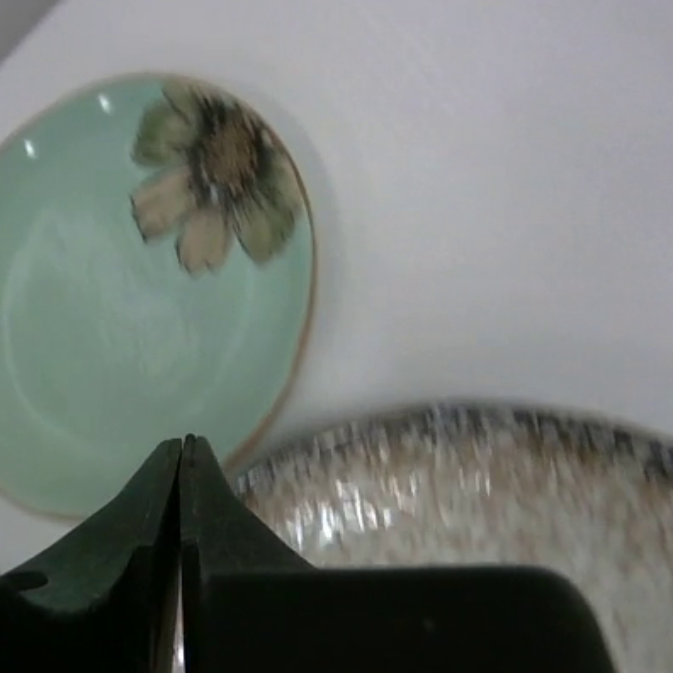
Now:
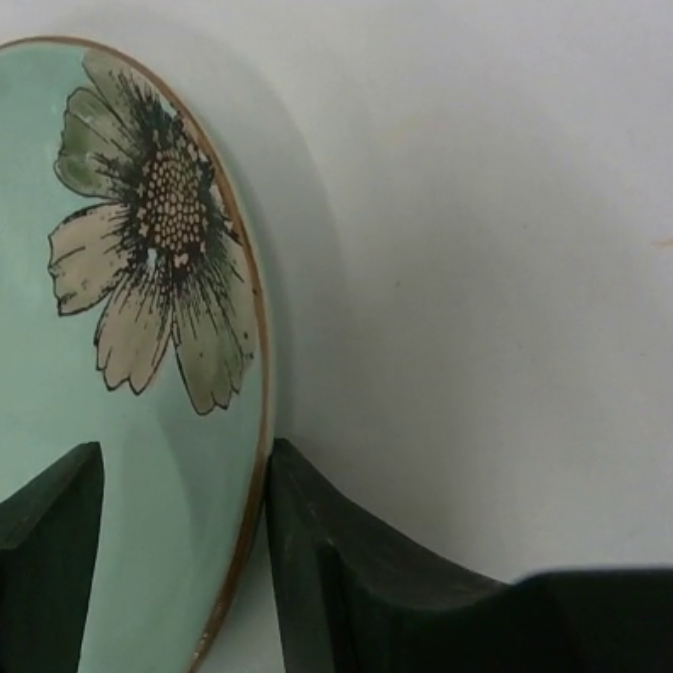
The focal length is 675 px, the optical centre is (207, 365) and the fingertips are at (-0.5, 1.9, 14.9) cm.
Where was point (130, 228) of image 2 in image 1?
[194, 177]
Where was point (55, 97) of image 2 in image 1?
[132, 112]
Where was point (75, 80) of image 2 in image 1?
[152, 98]
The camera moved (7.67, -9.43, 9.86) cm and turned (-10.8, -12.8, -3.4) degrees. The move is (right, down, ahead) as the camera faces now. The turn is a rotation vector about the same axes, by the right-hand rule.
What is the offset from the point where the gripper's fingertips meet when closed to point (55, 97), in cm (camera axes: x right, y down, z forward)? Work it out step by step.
Same point in image 1: (132, 112)
Lens distortion: small
With the camera's turn undone = (132, 112) rotated by (10.8, 12.8, 3.4) degrees = (305, -47)
Shift in x = 305 - 55 = 250 px
Pixels from centre = 305 - 207 = 98 px
Depth = (focal length * move right - pixels from centre * move ahead) / shift = (675 * 7.67 - 98 * 9.86) / 250 = (5177.25 - 966.28) / 250 = 4210.97 / 250 = 16.8 cm
Right of the camera = (x - centre x) * depth / focal length = (55 - 207) * 16.8 / 675 = -3.8 cm
Down from the camera = (y - centre y) * depth / focal length = (97 - 365) * 16.8 / 675 = -6.7 cm
From the fingertips = (right, down, depth) - fingertips = (-3.8, -6.7, 16.8) - (-0.5, 1.9, 14.9) = (-3.3, -8.6, 1.9) cm
Between the fingers? no
